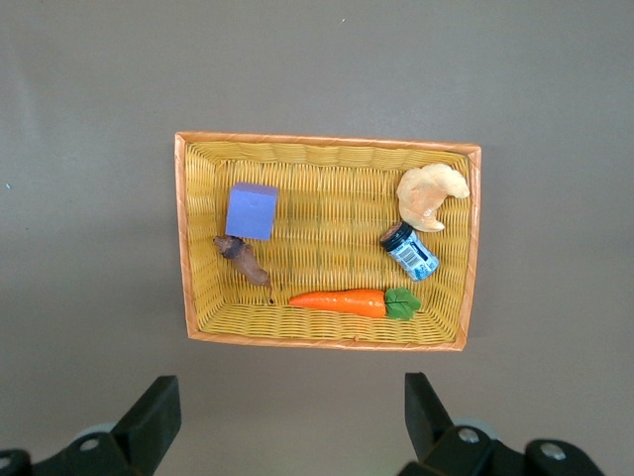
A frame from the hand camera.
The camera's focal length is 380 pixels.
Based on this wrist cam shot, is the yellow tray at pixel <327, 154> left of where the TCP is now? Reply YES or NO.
NO
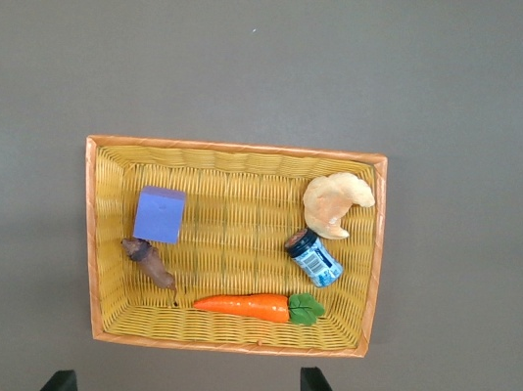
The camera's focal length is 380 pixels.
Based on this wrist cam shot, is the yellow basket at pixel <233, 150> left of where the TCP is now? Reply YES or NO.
NO
